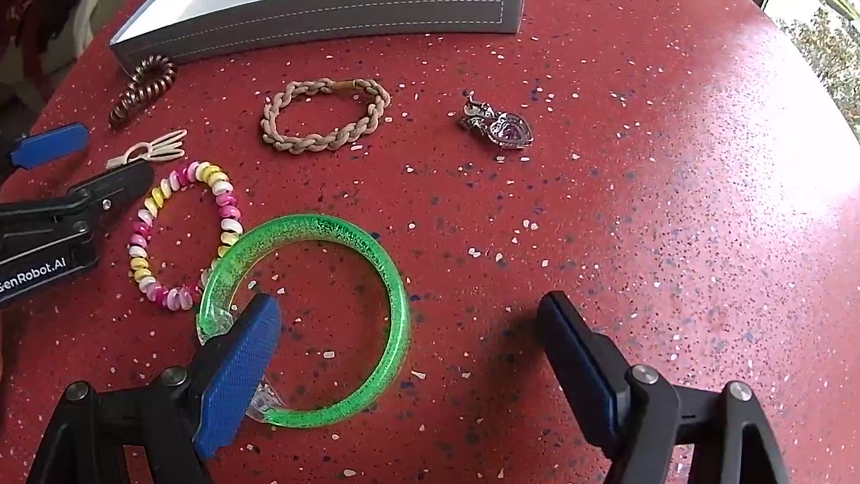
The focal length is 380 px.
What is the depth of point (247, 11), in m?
0.188
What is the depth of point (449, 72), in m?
0.185
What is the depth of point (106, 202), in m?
0.130
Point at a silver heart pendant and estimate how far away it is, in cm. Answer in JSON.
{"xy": [501, 130], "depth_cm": 15.5}
